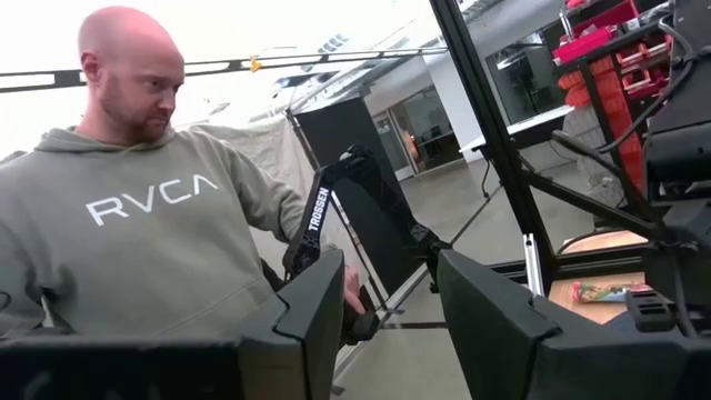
Query: Depth reading at the person at (144, 222) in meters? Leave out the unit.
Result: 0.56
Query: Range to the spot at pixel (382, 301) in meters? Leave out the unit.
Result: 2.93
